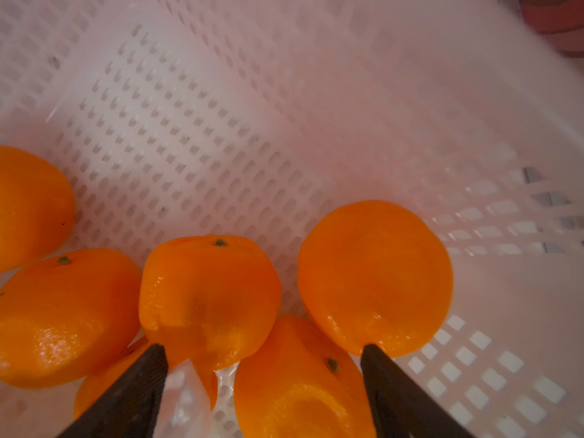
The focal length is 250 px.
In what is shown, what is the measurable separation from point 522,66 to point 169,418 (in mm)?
151

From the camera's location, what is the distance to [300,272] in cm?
12.9

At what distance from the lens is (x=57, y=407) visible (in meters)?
0.13

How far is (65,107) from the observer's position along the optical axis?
16.5cm

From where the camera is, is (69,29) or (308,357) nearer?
(308,357)

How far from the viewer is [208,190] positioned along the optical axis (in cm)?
17.1

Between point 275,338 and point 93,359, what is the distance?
0.10 meters

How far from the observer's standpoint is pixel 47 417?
12.5cm

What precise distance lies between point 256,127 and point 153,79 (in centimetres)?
8.2

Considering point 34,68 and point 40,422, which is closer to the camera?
point 40,422

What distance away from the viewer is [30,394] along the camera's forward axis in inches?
4.90

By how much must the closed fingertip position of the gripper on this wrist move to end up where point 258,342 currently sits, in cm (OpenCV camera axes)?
(-0.4, 0.2, 1.6)

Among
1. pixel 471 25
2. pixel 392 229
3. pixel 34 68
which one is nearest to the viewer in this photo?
pixel 471 25

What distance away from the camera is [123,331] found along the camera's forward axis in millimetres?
126

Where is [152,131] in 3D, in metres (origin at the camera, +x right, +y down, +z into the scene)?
(-0.102, -0.059, 0.166)

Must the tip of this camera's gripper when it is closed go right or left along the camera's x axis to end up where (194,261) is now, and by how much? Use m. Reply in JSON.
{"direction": "left", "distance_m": 0.032}

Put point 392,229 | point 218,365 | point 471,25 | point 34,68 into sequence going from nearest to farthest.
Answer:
point 471,25 < point 218,365 < point 392,229 < point 34,68

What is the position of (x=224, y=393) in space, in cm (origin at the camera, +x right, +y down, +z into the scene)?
(-5.0, 11.9, 17.4)

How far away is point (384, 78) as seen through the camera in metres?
0.09

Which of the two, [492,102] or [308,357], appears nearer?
[492,102]

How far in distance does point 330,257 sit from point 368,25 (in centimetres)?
8.5

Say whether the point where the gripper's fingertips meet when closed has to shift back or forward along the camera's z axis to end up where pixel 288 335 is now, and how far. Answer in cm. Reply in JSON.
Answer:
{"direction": "forward", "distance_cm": 3.4}

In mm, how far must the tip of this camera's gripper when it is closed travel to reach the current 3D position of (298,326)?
45

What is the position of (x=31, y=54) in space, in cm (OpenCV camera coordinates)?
(-17.4, -10.3, 14.2)

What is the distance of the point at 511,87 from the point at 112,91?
0.22 meters

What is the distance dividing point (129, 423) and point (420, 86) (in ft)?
0.43

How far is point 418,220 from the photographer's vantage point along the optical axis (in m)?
0.13
